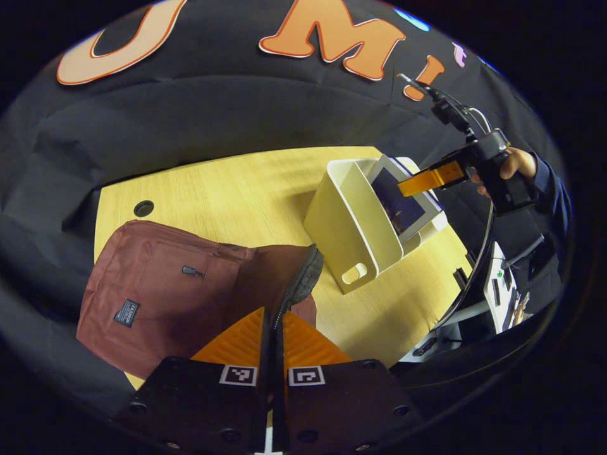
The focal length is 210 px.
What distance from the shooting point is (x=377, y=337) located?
1.109 feet

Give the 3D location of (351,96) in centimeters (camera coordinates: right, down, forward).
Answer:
(16.1, -42.7, 46.1)

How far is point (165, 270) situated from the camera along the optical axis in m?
0.249

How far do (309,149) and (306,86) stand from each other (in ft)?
0.940

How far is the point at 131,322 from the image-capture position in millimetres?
179

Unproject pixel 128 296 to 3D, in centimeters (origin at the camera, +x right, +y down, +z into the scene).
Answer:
(-25.5, 12.0, 19.9)

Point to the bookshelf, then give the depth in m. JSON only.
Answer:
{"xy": [351, 227], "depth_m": 0.301}

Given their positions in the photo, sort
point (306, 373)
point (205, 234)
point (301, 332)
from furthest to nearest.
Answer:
point (205, 234), point (301, 332), point (306, 373)

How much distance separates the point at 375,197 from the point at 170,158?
0.461m

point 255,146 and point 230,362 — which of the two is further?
point 255,146

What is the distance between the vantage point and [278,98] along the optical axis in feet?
1.233

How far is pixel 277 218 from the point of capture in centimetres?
44.0

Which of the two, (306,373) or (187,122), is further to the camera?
(187,122)

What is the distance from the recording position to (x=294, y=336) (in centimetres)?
10.2

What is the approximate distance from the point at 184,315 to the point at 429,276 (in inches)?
23.07

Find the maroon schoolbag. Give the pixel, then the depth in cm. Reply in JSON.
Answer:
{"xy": [162, 284], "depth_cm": 23.6}

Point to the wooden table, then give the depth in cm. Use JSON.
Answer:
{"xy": [243, 189], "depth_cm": 45.7}

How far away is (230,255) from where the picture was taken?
0.308 m

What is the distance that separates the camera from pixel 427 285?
45.8 centimetres

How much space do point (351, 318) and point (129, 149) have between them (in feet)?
1.980
